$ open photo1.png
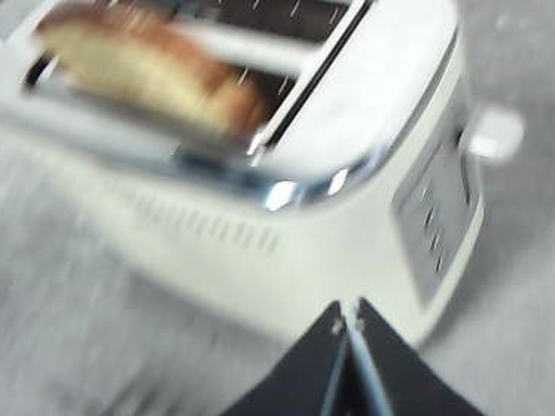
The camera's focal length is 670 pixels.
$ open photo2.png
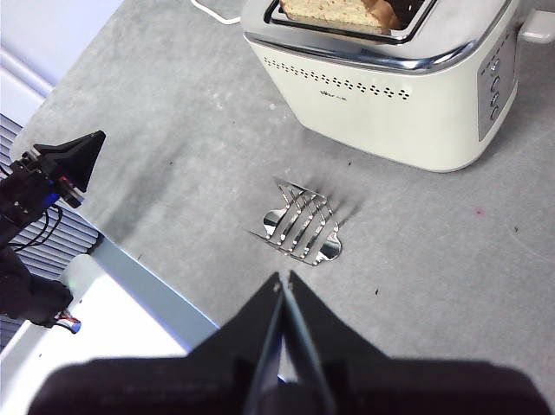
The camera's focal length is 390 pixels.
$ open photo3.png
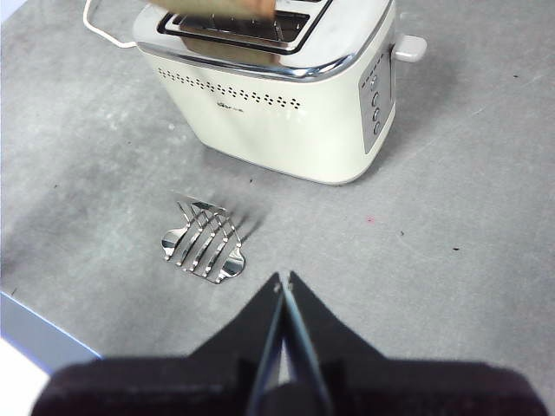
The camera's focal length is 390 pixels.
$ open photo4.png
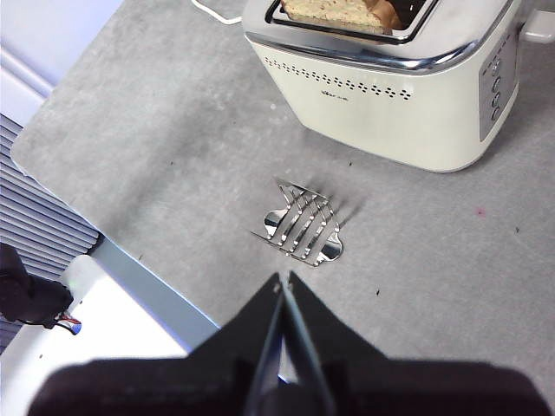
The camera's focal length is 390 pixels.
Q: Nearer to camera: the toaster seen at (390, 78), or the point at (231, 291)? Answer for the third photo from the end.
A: The toaster seen at (390, 78)
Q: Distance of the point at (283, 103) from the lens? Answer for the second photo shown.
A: ~57.6 centimetres
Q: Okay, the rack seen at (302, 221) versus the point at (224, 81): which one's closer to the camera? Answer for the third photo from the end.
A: The rack seen at (302, 221)
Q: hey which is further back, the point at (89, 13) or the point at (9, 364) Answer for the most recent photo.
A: The point at (89, 13)
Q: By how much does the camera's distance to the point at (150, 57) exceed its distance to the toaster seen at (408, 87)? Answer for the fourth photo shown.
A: ~46.4 centimetres
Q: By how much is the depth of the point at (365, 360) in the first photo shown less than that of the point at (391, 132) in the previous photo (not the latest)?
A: 37.3 centimetres
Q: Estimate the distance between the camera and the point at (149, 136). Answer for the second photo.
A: ~67.2 centimetres
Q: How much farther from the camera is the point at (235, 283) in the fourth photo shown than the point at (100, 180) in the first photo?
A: 13.9 centimetres
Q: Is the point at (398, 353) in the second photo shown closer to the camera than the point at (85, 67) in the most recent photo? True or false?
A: True
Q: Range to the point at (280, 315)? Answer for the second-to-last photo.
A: ~10.5 centimetres
